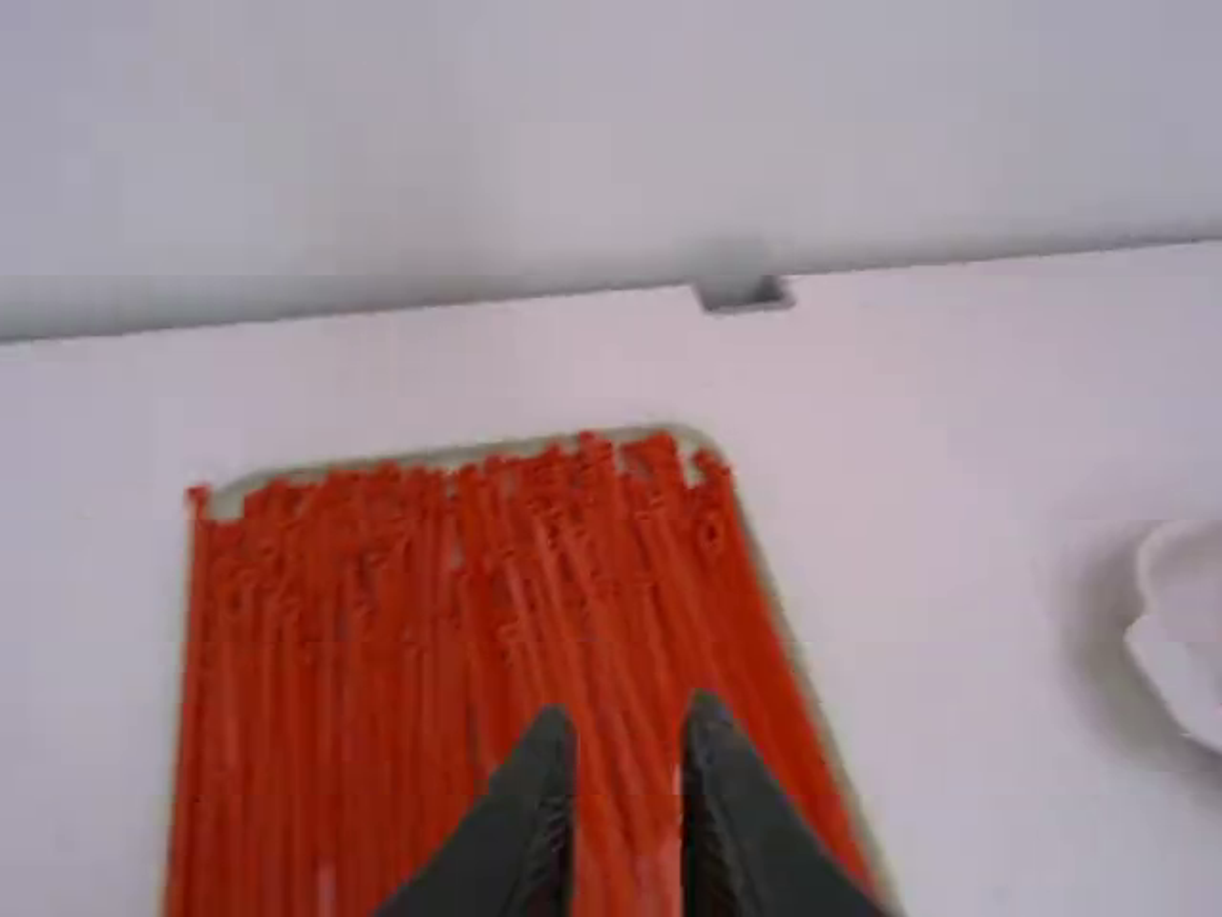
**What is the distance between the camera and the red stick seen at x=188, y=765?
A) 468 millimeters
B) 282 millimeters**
B) 282 millimeters

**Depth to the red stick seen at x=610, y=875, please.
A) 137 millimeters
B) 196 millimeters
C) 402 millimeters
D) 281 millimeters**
D) 281 millimeters

